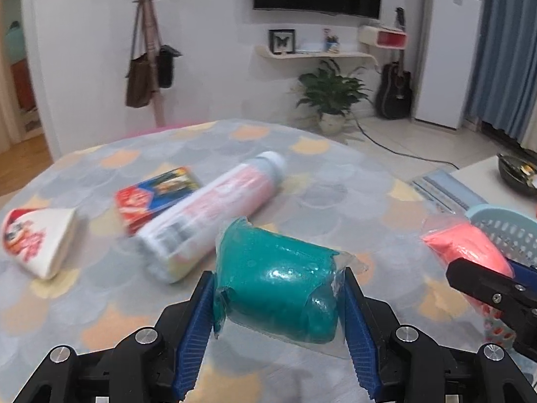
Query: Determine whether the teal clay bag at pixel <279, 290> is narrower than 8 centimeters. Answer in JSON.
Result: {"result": true}
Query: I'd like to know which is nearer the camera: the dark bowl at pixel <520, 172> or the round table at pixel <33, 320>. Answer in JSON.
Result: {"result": "round table"}
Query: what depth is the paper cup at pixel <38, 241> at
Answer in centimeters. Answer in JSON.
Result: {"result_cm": 21.1}
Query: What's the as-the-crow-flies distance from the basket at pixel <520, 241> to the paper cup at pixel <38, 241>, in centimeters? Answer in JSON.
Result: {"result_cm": 71.3}
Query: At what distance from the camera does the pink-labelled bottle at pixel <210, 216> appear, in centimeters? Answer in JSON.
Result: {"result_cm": 23.0}
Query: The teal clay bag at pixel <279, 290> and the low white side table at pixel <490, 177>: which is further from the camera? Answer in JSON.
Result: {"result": "low white side table"}
